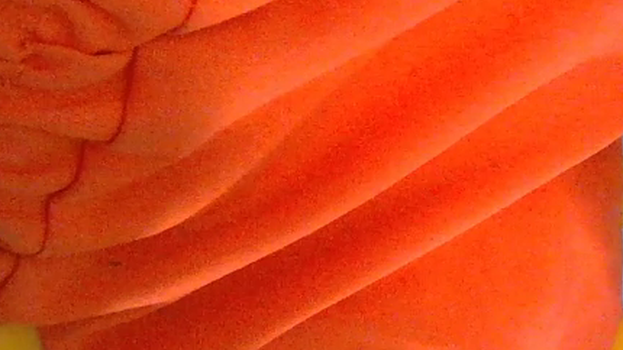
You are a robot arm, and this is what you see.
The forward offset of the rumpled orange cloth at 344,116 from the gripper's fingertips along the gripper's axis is 44 millimetres.
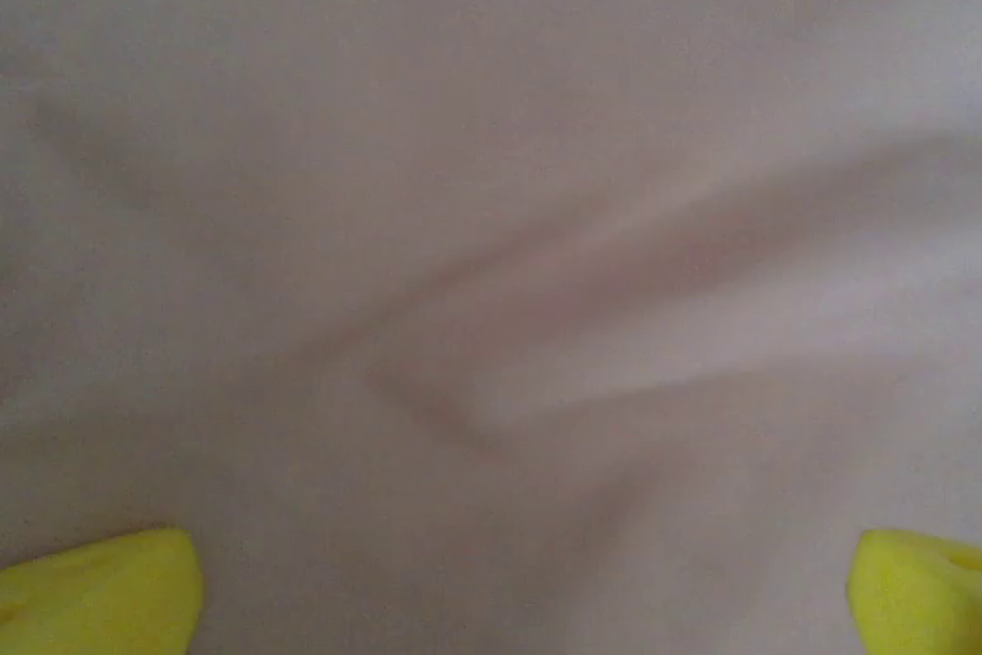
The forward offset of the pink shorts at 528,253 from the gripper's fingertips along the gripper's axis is 53 millimetres.
